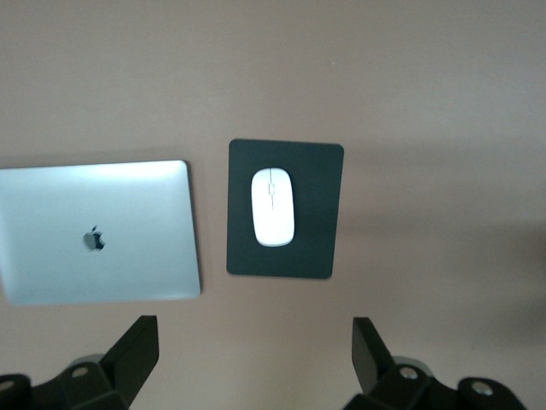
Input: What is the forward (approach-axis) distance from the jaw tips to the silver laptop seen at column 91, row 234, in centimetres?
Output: 32.6 cm
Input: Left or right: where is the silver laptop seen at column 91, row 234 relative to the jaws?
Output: Left
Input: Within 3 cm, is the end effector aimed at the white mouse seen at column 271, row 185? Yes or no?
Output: No
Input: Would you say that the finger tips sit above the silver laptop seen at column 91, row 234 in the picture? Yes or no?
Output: No
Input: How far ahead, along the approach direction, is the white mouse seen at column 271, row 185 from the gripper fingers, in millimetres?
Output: 304 mm
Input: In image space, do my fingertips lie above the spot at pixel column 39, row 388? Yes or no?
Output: Yes
